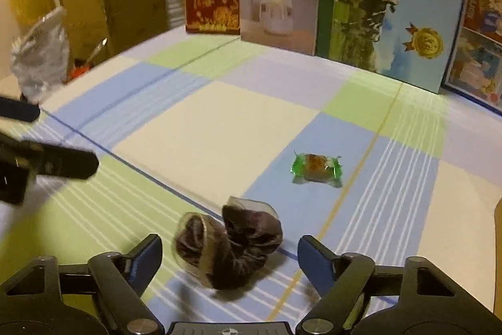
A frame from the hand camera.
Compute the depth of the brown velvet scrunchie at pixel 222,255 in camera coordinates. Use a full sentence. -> The brown velvet scrunchie at pixel 222,255 sits 6.3 in from the camera.
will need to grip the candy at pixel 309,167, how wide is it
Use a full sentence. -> The candy at pixel 309,167 is approximately 0.9 in in width.
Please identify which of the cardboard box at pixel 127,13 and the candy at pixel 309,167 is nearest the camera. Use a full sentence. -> Of the two, the cardboard box at pixel 127,13 and the candy at pixel 309,167, the one nearest the camera is the candy.
